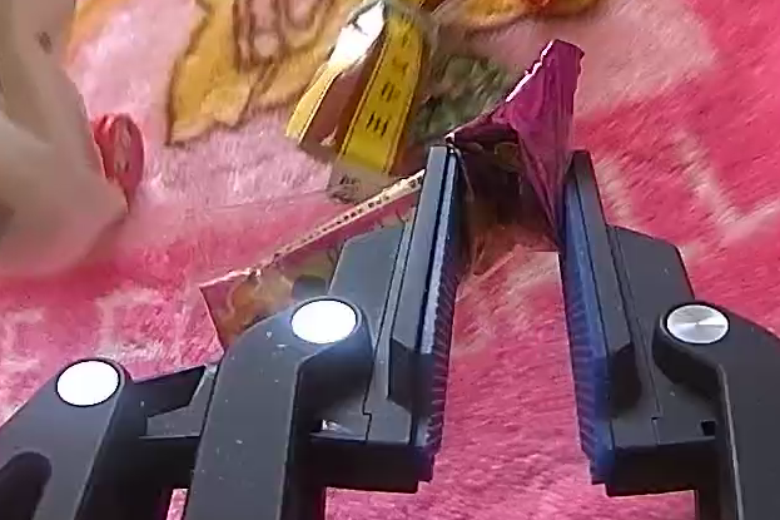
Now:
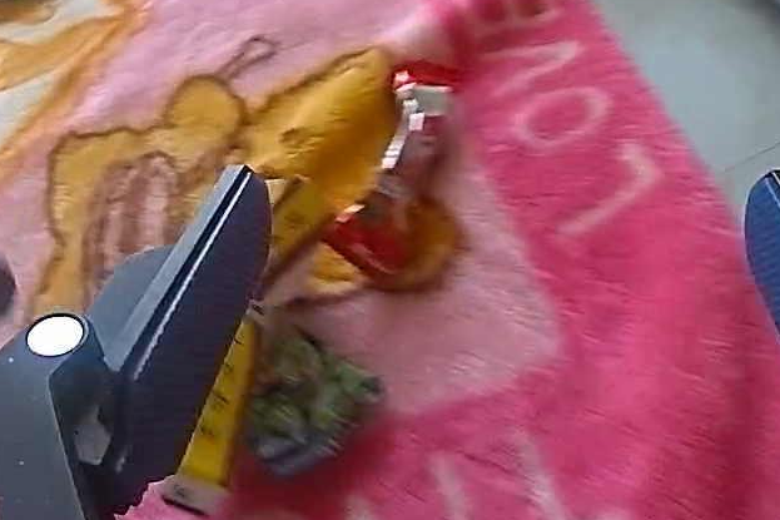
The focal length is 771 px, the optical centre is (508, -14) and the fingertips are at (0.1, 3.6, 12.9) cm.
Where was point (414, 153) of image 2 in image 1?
out of view
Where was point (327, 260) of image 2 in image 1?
out of view
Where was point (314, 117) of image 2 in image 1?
out of view
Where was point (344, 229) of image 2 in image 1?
out of view
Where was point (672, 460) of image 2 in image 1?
out of view
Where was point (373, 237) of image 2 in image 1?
out of view
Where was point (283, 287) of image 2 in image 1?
[448, 10]
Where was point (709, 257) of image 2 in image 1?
out of view
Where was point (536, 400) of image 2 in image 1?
[693, 103]
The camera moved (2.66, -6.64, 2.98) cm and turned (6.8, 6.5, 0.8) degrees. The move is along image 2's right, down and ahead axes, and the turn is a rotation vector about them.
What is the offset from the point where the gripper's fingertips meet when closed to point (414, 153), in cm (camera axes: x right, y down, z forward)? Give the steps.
Match in image 1: out of view, so can't triangulate
Depth by eye ≈ 31.1 cm
Right of the camera ≈ -3.9 cm
Down from the camera ≈ 6.9 cm
Offset = (right, down, depth) − fingertips = (-3.9, 6.9, 31.1) − (0.1, 3.6, 12.9) = (-4.0, 3.3, 18.2) cm
Between the fingers? no
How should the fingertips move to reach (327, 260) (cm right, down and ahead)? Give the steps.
Match in image 1: out of view, so can't triangulate
Depth by eye ≈ 28.7 cm
Right of the camera ≈ -7.2 cm
Down from the camera ≈ 10.9 cm
Offset = (right, down, depth) − fingertips = (-7.2, 10.9, 28.7) − (0.1, 3.6, 12.9) = (-7.3, 7.3, 15.8) cm
Between the fingers? no
